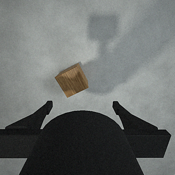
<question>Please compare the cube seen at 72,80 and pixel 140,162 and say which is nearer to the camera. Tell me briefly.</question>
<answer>Should be the cube seen at 72,80.</answer>
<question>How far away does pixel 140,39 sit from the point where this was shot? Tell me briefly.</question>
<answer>21.0 cm, roughly.</answer>
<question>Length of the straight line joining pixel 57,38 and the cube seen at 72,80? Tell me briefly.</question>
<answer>Around 10.0 cm.</answer>
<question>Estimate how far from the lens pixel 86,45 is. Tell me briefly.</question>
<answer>21.0 cm or so.</answer>
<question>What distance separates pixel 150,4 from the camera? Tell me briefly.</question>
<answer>Depth: 18.6 cm.</answer>
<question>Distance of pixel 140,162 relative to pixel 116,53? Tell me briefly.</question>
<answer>That's roughly 36.6 cm.</answer>
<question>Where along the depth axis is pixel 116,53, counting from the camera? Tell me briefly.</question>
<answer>21.9 cm, roughly.</answer>
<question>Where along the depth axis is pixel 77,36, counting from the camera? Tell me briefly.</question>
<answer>20.2 cm, roughly.</answer>
